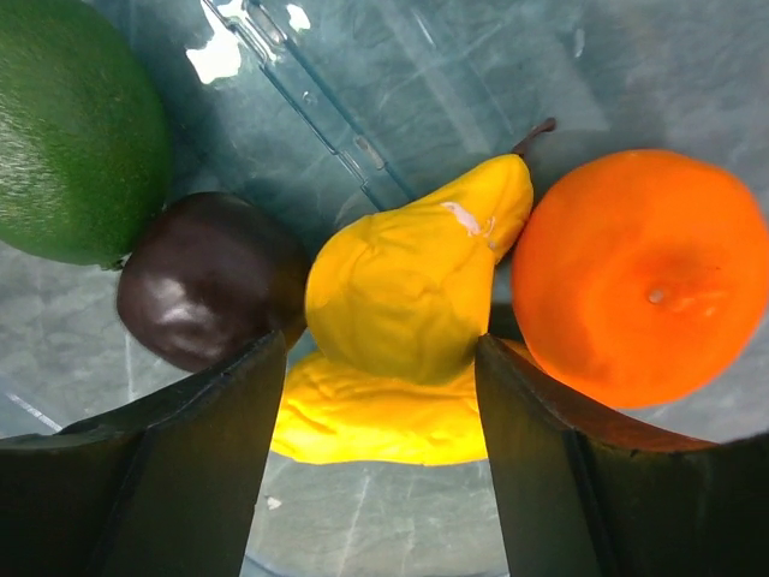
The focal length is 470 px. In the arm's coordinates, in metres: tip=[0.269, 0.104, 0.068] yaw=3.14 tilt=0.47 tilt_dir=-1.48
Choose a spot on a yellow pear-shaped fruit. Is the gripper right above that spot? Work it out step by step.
Yellow pear-shaped fruit: at (399, 297)
Going straight down, the gripper lands at: (377, 344)
Gap right in the picture ≈ 0.008 m
Gap up in the picture ≈ 0.021 m
Picture right, in the arm's axes = (cos(yaw), sin(yaw)) = (cos(3.14), sin(3.14)) = (-1.000, 0.002)
Picture up, in the arm's axes = (-sin(yaw), cos(yaw)) = (-0.002, -1.000)
Move = gap right × picture right + gap up × picture up = 0.008 × (-1.000, 0.002) + 0.021 × (-0.002, -1.000) = (-0.008, -0.021) m
Target = tip + move = (0.269, 0.104) + (-0.008, -0.021) = (0.261, 0.083) m
Distance to move = √((-0.008)² + (-0.021)²) = 0.022 m
Lined up (within 0.02 m)? 0.022 ≥ 0.02, so no
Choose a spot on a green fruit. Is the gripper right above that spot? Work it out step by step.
Green fruit: at (84, 129)
Going straight down, the gripper lands at: (377, 344)
Gap right in the picture ≈ -0.081 m
Gap up in the picture ≈ 0.066 m
Picture right, in the arm's axes = (cos(yaw), sin(yaw)) = (cos(3.14), sin(3.14)) = (-1.000, 0.002)
Picture up, in the arm's axes = (-sin(yaw), cos(yaw)) = (-0.002, -1.000)
Move = gap right × picture right + gap up × picture up = -0.081 × (-1.000, 0.002) + 0.066 × (-0.002, -1.000) = (0.081, -0.066) m
Target = tip + move = (0.269, 0.104) + (0.081, -0.066) = (0.350, 0.038) m
Distance to move = √(0.081² + (-0.066)²) = 0.104 m
Lined up (within 0.02 m)? 0.104 ≥ 0.02, so no
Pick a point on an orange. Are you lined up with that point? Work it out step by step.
Orange: at (642, 257)
Going straight down, the gripper lands at: (377, 344)
Gap right in the picture ≈ 0.078 m
Gap up in the picture ≈ 0.029 m
Picture right, in the arm's axes = (cos(yaw), sin(yaw)) = (cos(3.14), sin(3.14)) = (-1.000, 0.002)
Picture up, in the arm's axes = (-sin(yaw), cos(yaw)) = (-0.002, -1.000)
Move = gap right × picture right + gap up × picture up = 0.078 × (-1.000, 0.002) + 0.029 × (-0.002, -1.000) = (-0.078, -0.029) m
Target = tip + move = (0.269, 0.104) + (-0.078, -0.029) = (0.191, 0.075) m
Distance to move = √((-0.078)² + (-0.029)²) = 0.083 m
Lined up (within 0.02 m)? 0.083 ≥ 0.02, so no
